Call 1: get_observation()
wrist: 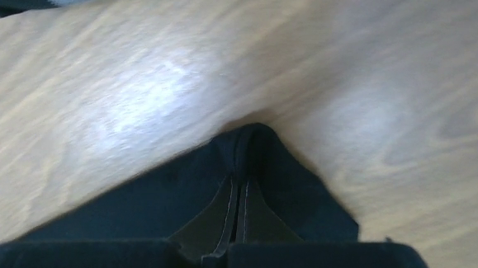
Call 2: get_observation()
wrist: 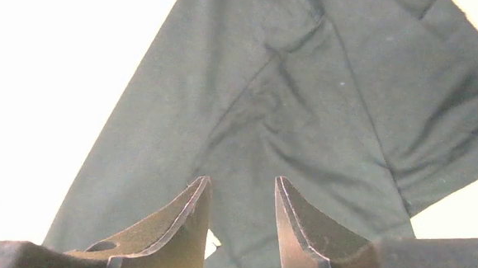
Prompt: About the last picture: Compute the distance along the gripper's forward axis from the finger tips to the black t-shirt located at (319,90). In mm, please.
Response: 137 mm

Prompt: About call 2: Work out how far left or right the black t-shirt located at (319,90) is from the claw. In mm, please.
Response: 64 mm to the right

